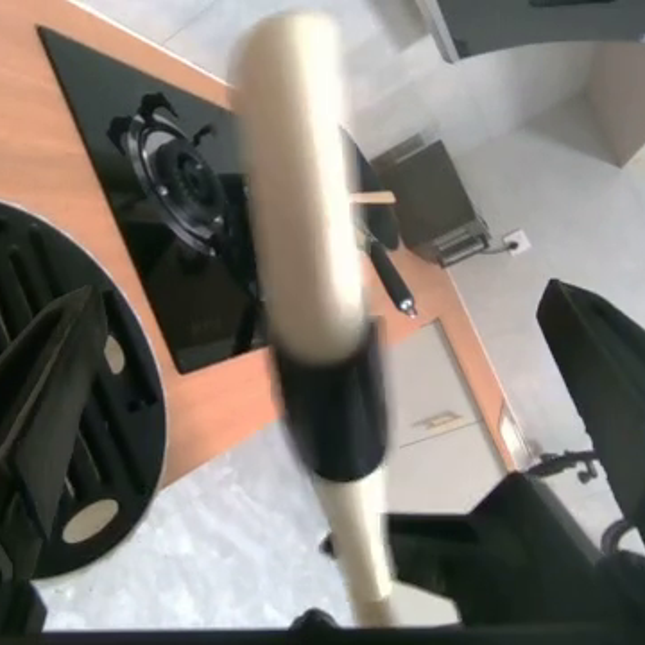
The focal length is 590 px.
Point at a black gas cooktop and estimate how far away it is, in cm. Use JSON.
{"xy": [160, 135], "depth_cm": 70.6}
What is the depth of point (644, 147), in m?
1.669
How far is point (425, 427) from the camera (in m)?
1.974
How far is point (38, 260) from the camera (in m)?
0.232
